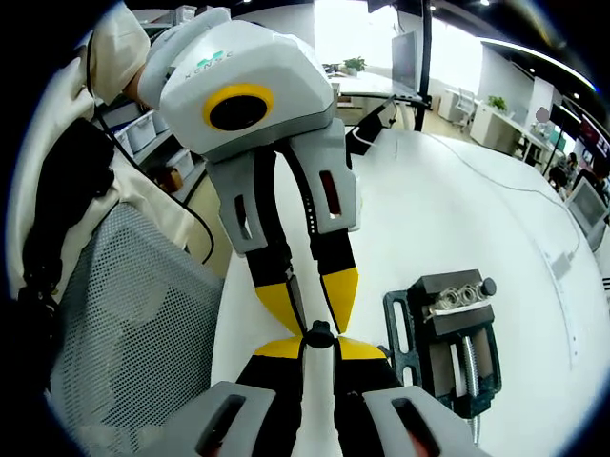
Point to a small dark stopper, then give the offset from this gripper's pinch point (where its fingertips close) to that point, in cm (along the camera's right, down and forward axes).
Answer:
[320, 332], offset (0.0, -0.5, -0.8)

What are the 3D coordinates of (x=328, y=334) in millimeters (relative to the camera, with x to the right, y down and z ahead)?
(9, 59, 117)

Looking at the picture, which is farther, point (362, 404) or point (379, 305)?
point (379, 305)

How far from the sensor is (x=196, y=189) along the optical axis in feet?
5.66

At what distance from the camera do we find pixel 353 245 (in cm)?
25.4

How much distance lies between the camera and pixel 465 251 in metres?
0.23

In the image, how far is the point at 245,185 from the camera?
0.349ft

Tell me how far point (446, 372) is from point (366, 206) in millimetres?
248

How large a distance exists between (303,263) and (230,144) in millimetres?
175

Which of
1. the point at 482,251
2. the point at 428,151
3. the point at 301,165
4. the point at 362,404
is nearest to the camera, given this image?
the point at 362,404

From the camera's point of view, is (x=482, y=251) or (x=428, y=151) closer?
(x=482, y=251)

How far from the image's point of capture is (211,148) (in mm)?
81

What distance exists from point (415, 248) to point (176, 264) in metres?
0.29

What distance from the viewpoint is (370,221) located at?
10.95 inches

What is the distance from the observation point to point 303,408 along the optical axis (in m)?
0.14

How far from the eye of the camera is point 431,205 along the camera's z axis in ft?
0.97

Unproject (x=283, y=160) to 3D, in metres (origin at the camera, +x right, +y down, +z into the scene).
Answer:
(-0.066, -0.172, 0.405)

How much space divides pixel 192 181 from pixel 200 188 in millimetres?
161
